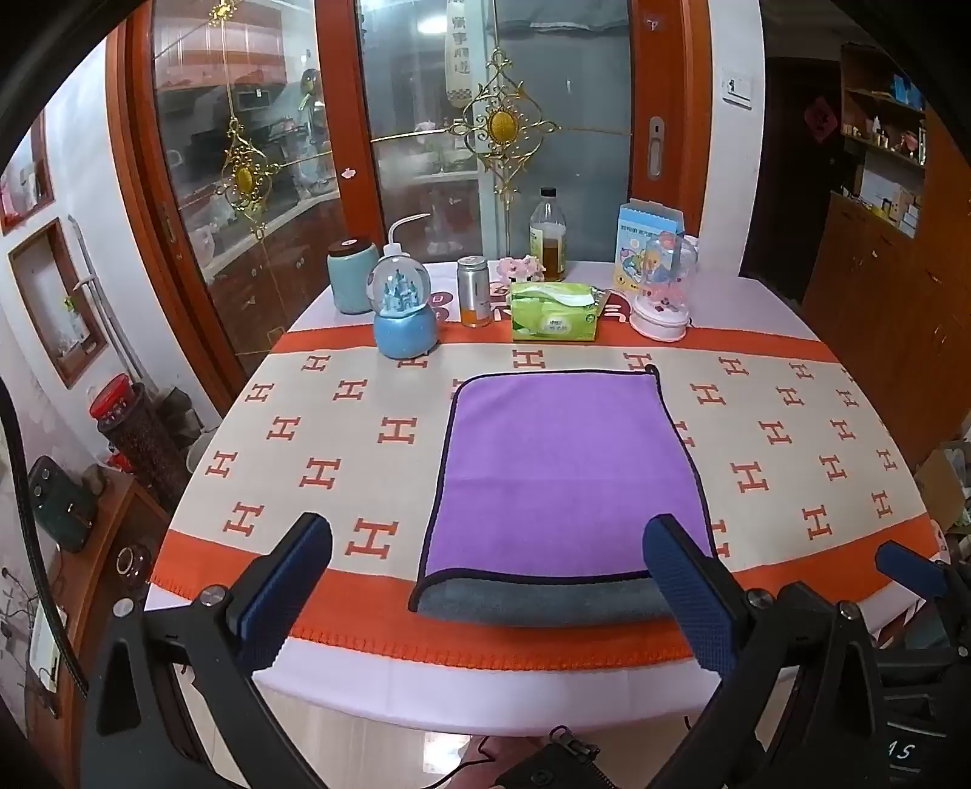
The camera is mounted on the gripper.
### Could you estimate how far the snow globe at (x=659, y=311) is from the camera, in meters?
Looks like 0.565 meters.

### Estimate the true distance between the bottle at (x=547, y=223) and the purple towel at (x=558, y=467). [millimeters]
Around 510 millimeters.

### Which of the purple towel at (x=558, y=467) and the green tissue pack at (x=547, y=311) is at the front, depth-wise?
The purple towel is nearer the lens.

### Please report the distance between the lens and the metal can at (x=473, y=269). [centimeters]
Approximately 56.6 centimeters.

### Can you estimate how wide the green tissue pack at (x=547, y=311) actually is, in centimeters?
Just about 13.8 centimeters.

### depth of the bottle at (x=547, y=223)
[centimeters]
Roughly 66.7 centimeters from the viewpoint.

